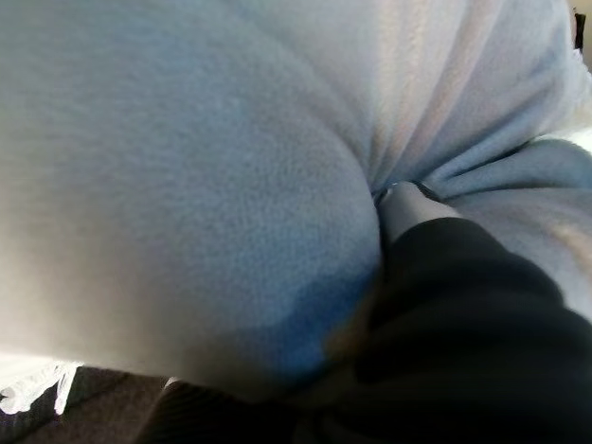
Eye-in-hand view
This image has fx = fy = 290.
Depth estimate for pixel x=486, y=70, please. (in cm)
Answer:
9.5 cm
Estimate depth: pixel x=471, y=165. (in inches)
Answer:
4.1 in
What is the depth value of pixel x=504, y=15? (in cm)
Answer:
9.0 cm
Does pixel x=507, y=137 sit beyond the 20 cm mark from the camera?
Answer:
no
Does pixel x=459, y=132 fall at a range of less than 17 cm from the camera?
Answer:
yes
